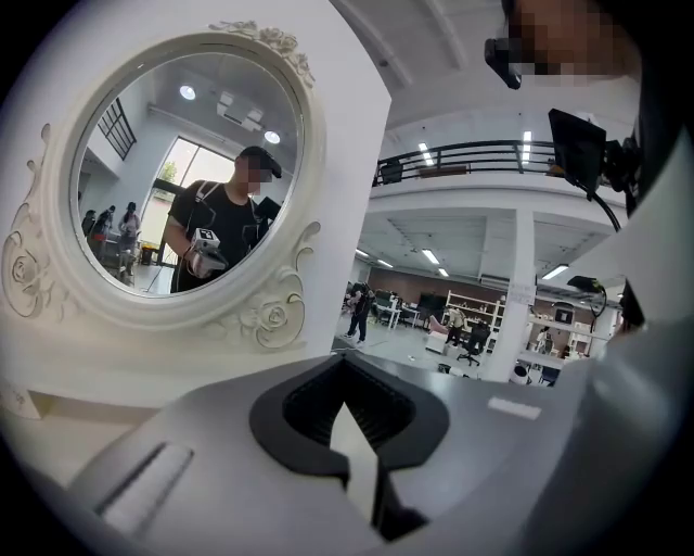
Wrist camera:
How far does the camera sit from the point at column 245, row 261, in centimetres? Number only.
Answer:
28.1
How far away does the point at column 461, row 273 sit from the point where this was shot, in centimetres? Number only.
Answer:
457.7
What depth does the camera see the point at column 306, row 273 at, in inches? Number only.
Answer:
14.7
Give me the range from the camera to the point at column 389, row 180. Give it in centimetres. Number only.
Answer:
291.2
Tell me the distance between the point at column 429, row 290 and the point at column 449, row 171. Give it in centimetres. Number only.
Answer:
369.2
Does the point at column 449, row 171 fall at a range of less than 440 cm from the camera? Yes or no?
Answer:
Yes
